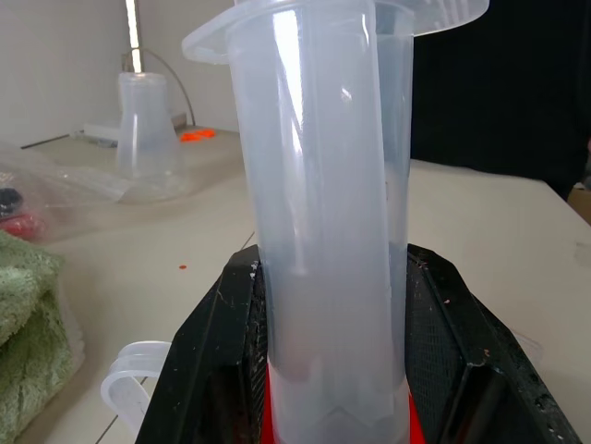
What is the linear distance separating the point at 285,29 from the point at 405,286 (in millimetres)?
59

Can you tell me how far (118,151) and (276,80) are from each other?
1.357 ft

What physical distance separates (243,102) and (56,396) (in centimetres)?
20.4

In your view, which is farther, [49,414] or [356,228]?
[49,414]

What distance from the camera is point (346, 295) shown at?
0.075 metres

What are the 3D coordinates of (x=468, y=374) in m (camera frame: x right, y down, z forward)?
(0.028, 0.024, 0.059)

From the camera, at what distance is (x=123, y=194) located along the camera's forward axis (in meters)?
0.409

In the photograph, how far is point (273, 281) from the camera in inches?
3.17

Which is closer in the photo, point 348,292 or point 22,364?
point 348,292

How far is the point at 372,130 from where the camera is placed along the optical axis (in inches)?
2.73

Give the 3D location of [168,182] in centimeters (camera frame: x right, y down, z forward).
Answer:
(-15.6, -5.1, 44.8)

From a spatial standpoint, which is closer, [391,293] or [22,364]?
[391,293]

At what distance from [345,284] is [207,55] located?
0.062m

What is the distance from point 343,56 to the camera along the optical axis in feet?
0.217

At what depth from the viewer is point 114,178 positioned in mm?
413

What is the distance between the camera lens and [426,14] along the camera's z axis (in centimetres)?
7.0

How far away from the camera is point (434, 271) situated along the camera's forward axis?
75 mm

